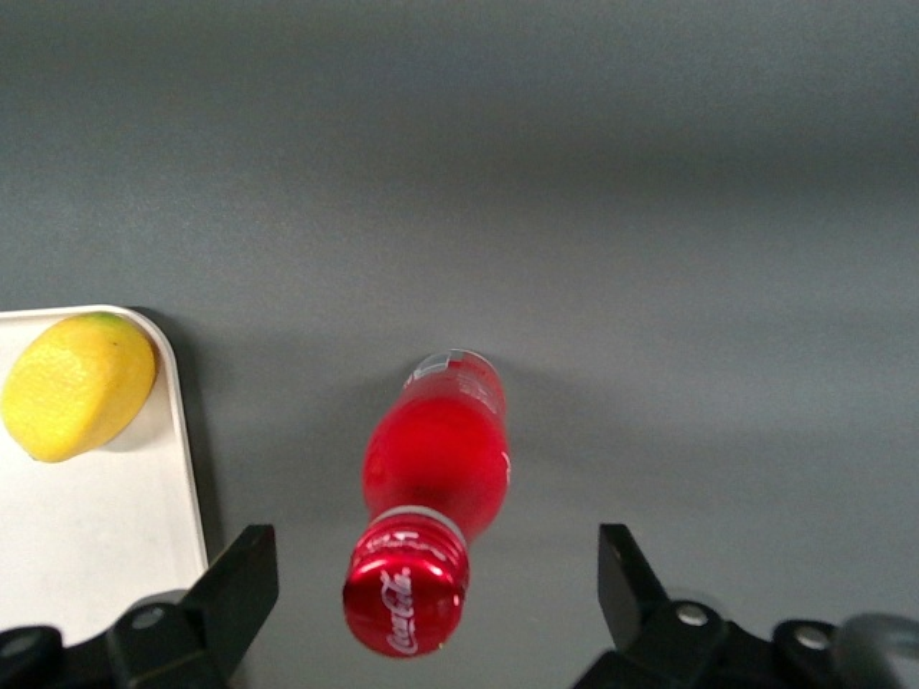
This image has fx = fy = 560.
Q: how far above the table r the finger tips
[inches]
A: around 5.7 inches
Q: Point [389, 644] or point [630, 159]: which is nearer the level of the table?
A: point [630, 159]
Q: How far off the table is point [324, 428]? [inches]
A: around 0.0 inches
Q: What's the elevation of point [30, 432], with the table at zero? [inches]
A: around 2.3 inches
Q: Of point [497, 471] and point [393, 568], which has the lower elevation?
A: point [497, 471]
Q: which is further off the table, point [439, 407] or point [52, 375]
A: point [439, 407]
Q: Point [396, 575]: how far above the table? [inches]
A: around 7.0 inches
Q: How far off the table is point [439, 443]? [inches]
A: around 5.0 inches
